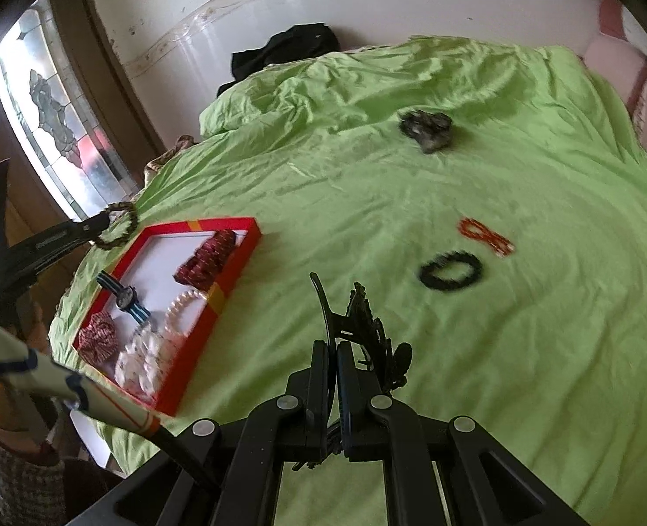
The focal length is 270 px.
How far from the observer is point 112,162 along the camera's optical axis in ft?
2.832

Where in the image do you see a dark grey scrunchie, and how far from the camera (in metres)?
(426, 130), 0.381 metres

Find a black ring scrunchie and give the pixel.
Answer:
(452, 271)

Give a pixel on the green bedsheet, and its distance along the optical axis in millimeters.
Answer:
[376,187], 363 millimeters

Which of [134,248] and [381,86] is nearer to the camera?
[134,248]

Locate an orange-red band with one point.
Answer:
(485, 237)

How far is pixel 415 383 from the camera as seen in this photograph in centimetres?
18.1

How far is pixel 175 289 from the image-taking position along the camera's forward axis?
1.057 ft

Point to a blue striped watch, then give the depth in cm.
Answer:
(124, 298), 32.0 cm

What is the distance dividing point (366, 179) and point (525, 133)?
1.099 feet

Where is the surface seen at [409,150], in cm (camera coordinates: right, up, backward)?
(14.5, 19.5, -41.5)

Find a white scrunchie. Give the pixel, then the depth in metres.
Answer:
(142,364), 0.210 metres

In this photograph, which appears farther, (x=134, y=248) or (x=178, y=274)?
(x=134, y=248)

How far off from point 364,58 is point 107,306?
705 mm

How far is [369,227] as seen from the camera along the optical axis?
0.311 meters

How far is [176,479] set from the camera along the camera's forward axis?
0.139 feet

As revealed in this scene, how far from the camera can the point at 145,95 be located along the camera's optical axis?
0.896 metres

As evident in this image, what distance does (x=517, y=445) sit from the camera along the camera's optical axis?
117 mm

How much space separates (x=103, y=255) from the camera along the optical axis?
1.487ft

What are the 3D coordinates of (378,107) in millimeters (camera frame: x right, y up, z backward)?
(111, 324, -480)

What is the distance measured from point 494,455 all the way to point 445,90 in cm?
58.0

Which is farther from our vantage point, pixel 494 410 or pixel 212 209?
pixel 212 209

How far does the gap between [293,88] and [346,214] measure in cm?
41.9
